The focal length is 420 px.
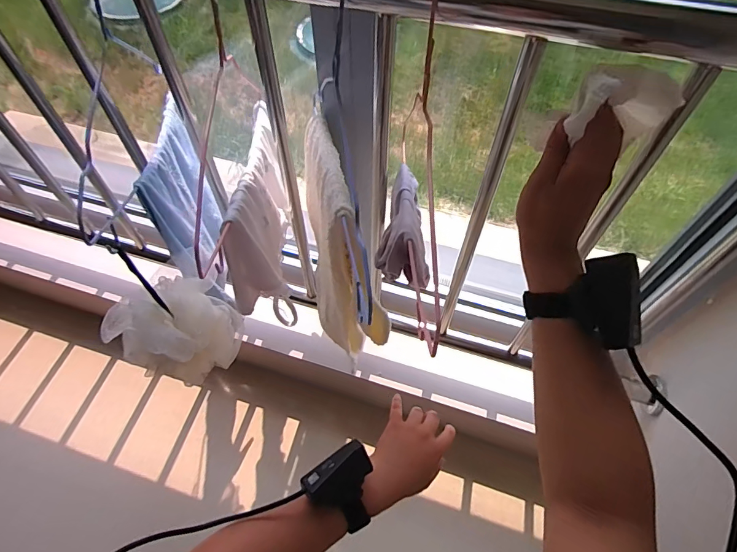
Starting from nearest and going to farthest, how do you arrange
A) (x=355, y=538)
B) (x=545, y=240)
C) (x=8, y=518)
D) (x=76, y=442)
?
(x=545, y=240) → (x=355, y=538) → (x=76, y=442) → (x=8, y=518)

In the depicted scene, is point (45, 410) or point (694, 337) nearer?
point (694, 337)

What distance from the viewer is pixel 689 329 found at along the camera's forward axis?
0.656 m

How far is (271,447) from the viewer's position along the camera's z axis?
92.1 centimetres

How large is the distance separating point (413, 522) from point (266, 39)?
34.25 inches

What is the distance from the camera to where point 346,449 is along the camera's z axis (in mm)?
434

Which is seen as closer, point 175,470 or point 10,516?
point 175,470

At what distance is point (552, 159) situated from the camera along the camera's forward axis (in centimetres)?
33.2

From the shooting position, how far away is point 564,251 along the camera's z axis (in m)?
0.356

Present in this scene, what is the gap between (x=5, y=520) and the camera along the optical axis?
1262mm

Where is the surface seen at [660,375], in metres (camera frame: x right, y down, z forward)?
(0.482, 0.165, 0.693)

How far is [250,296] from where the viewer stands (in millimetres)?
503

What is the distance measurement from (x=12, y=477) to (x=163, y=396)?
71.8 centimetres

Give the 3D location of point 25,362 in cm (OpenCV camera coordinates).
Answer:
(-82.9, 20.9, 101.5)

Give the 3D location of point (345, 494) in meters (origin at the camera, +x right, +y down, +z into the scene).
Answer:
(-0.023, 0.221, 0.426)

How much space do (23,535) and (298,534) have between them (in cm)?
140.7

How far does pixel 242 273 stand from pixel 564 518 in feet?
1.257

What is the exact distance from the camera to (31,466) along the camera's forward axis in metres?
1.239

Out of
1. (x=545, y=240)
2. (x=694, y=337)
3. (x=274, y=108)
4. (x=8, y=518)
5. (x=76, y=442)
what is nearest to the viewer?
(x=545, y=240)

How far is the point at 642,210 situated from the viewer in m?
2.429

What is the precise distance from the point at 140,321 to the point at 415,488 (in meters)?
0.381

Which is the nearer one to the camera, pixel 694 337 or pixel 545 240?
pixel 545 240

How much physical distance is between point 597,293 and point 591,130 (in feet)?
0.401
